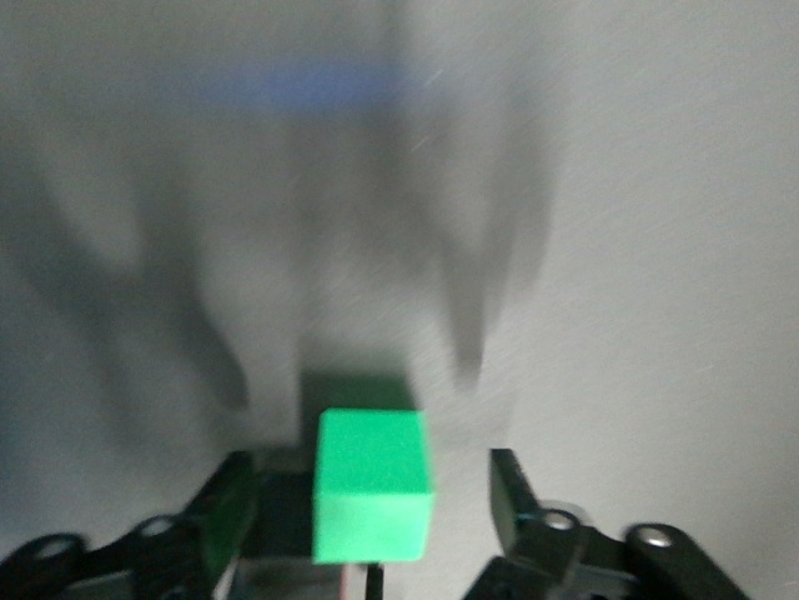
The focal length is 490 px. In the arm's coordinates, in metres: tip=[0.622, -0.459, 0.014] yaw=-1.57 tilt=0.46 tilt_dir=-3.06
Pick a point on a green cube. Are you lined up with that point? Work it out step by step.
Green cube: at (372, 486)
Going straight down, the gripper lands at: (373, 488)
Error right in the picture ≈ 0.001 m
Error up in the picture ≈ 0.024 m
Picture right, in the arm's axes = (cos(yaw), sin(yaw)) = (cos(-1.57), sin(-1.57)) = (0.001, -1.000)
Picture up, in the arm's axes = (-sin(yaw), cos(yaw)) = (1.000, 0.001)
Move = error right * picture right + error up * picture up = 0.001 * (0.001, -1.000) + 0.024 * (1.000, 0.001) = (0.024, -0.001) m
Target = tip + move = (0.622, -0.459) + (0.024, -0.001) = (0.646, -0.460) m
Distance to move = sqrt(0.024^2 + (-0.001)^2) = 0.024 m
Lined up (within 0.02 m)? 0.024 >= 0.02, so no
